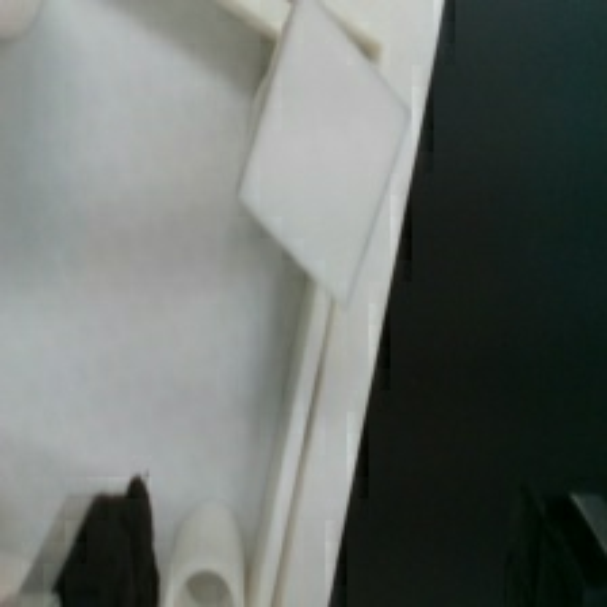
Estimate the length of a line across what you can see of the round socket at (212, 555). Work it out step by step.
Real size ≈ 3.0 cm
Edges: (172, 555), (242, 555)
Size in pixels = 242 − 172 = 70 px
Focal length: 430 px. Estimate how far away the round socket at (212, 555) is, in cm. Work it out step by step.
Distance = focal length × real size ÷ size in pixels = 430 × 3.0 ÷ 70 = 18.4 cm
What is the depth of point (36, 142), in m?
0.171
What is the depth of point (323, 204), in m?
0.101
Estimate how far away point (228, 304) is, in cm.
19.1
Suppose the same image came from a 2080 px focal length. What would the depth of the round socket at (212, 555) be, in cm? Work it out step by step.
Distance = focal length × real size ÷ size in pixels = 2080 × 3.0 ÷ 70 = 89.1 cm
